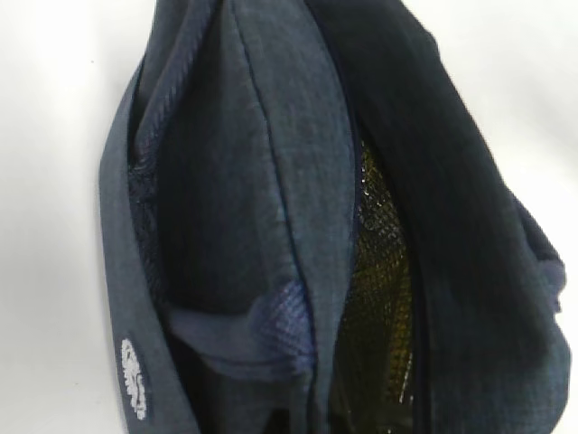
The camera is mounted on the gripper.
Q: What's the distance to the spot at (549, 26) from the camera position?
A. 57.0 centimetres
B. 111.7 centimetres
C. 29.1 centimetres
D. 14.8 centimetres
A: A.
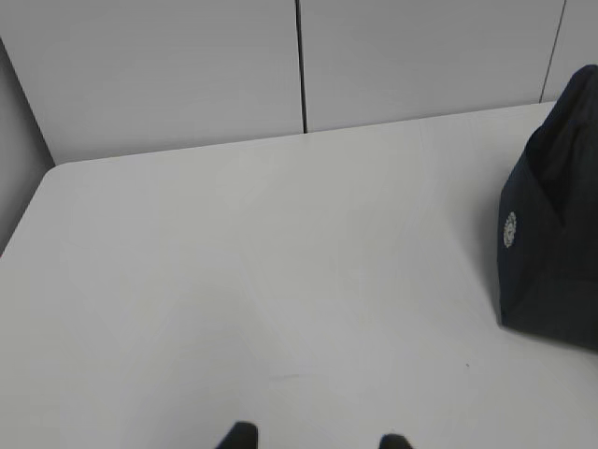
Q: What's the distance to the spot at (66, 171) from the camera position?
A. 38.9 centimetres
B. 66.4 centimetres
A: B.
